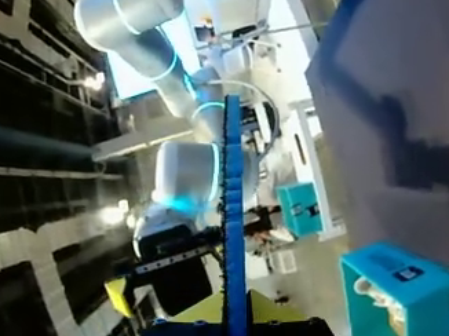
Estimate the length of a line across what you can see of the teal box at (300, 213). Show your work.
Physical span ≈ 29.2 cm
Endpoints: (294, 185), (305, 235)
Apparent span = √((305 − 294)² + (235 − 185)²) = 51 px
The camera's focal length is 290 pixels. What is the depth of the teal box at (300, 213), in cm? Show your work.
Depth = focal length × physical span ÷ apparent span = 290 × 29.2 ÷ 51 = 166.0 cm
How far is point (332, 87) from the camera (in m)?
0.853
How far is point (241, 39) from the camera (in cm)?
347.7
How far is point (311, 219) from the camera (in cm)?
160.0
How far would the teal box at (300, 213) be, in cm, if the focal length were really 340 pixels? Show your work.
Depth = focal length × physical span ÷ apparent span = 340 × 29.2 ÷ 51 = 194.7 cm
